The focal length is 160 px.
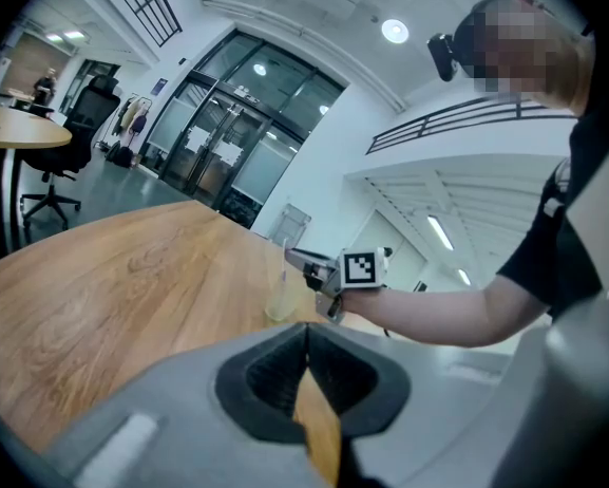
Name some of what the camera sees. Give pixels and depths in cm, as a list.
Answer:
- cup (281,297): 36.2 cm

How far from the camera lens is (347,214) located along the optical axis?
3.578 m

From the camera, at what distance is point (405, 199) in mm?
3048

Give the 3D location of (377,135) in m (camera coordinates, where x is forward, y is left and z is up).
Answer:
(3.058, -1.667, 2.455)

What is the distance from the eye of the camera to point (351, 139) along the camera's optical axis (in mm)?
3136

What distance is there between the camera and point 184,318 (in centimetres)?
21.2

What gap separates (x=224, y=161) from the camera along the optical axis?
2954 millimetres

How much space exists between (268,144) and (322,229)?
2.253 metres

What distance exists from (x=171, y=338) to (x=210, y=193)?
11.995 ft

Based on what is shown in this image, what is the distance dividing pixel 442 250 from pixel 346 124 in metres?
4.272

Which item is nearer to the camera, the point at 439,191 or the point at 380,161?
the point at 439,191

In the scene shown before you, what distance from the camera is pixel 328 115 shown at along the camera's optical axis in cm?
293.6

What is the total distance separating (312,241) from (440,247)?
3696mm

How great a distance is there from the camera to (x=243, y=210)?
292.9 cm

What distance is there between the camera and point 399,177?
255.6 centimetres

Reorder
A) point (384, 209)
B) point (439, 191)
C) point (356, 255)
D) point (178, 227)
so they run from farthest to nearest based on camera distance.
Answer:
point (384, 209) > point (439, 191) > point (178, 227) > point (356, 255)

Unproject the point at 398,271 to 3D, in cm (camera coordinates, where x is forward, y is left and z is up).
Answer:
(458.2, -294.4, -87.2)

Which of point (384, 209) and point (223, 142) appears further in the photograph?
point (384, 209)
